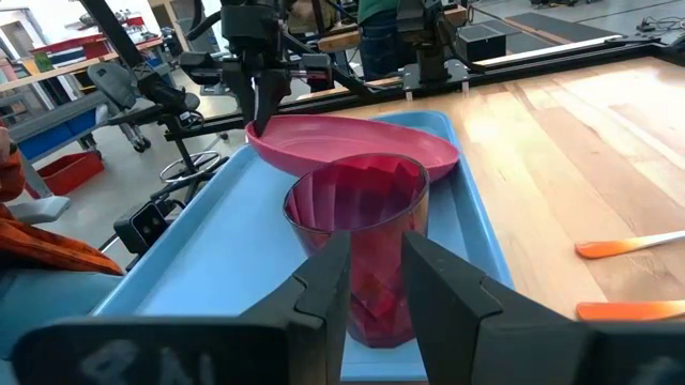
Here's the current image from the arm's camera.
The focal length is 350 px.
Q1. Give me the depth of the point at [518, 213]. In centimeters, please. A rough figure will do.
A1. Roughly 34 cm from the viewpoint.

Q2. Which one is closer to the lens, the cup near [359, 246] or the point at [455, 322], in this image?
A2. The closer one is the point at [455, 322].

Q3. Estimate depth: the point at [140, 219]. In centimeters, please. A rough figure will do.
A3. The depth is 40 cm.

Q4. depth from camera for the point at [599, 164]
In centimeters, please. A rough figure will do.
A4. It's roughly 39 cm from the lens.

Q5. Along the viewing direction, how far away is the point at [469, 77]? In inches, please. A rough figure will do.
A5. 26 in, roughly.

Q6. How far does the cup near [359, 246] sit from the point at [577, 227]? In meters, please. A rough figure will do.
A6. roughly 0.24 m

